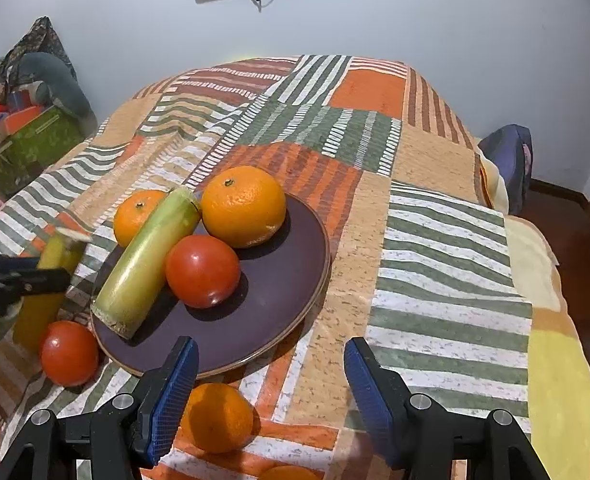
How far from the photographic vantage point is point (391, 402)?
0.073 meters

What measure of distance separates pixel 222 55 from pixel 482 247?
1.254 metres

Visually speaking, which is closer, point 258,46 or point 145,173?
point 145,173

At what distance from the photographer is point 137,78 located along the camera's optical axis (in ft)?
3.670

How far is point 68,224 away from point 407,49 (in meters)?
1.284

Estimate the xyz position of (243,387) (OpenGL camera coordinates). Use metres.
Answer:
(-0.028, -0.083, -0.151)

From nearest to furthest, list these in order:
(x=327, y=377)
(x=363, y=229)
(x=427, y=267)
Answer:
(x=327, y=377) → (x=427, y=267) → (x=363, y=229)

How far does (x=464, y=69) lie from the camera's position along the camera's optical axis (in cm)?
98.7

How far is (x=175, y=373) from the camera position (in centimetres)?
8.4

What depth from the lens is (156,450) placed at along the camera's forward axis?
0.184ft

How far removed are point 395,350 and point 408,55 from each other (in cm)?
125.8

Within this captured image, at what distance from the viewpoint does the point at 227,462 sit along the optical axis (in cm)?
11.4

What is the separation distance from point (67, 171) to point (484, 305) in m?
0.540

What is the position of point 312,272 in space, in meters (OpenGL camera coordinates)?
(0.012, -0.021, -0.191)

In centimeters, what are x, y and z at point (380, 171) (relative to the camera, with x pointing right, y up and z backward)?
(10.2, 8.2, -33.6)

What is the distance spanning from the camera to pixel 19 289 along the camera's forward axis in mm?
124

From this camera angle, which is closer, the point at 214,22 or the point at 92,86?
the point at 214,22

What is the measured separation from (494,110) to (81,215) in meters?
1.563

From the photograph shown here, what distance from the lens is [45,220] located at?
0.942 feet

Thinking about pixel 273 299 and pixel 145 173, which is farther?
pixel 145 173

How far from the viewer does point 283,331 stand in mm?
158

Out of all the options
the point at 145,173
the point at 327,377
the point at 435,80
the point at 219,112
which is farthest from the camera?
the point at 435,80

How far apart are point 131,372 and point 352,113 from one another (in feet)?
1.299
